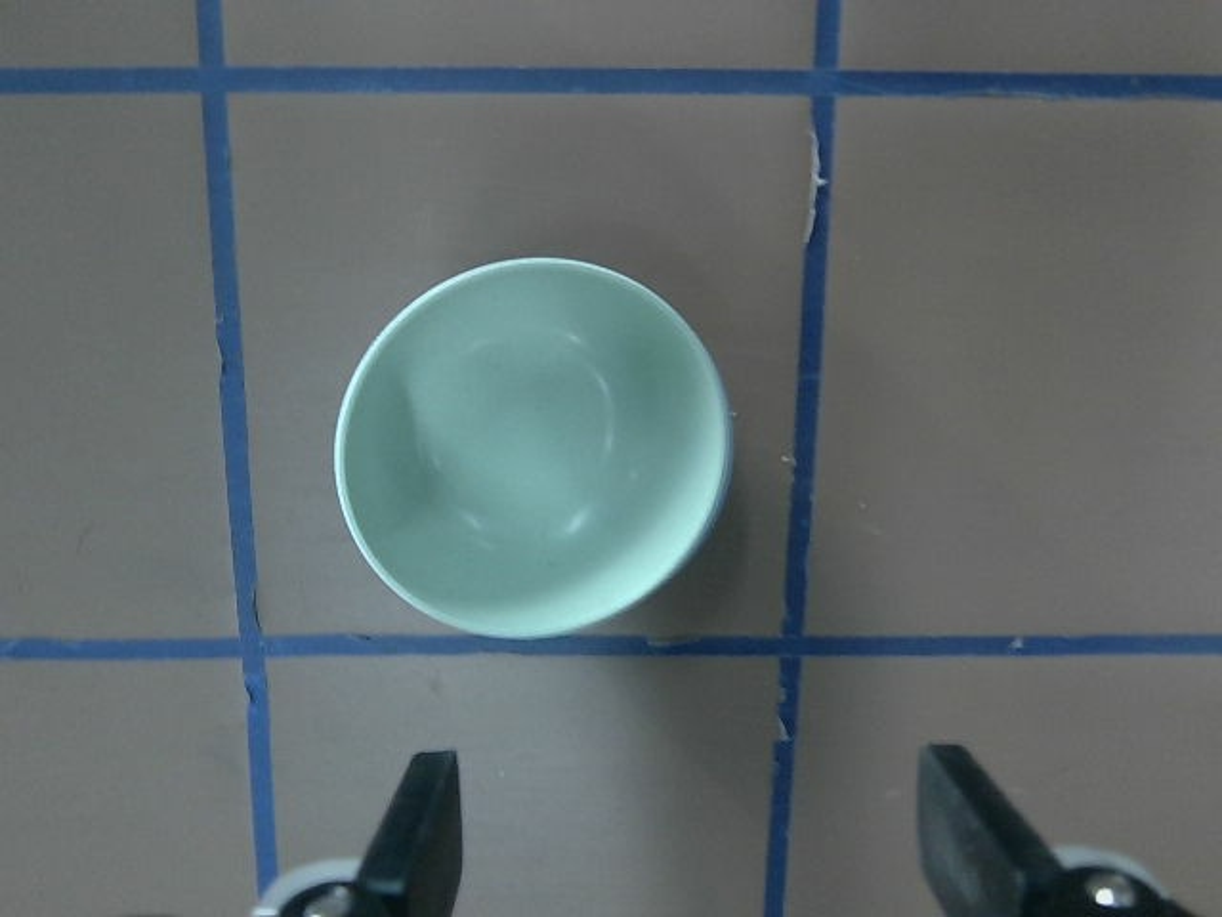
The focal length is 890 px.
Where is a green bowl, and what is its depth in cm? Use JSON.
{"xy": [526, 449], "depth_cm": 36.7}
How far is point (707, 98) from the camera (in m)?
0.353
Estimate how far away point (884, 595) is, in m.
0.393
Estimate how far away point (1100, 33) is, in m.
0.350
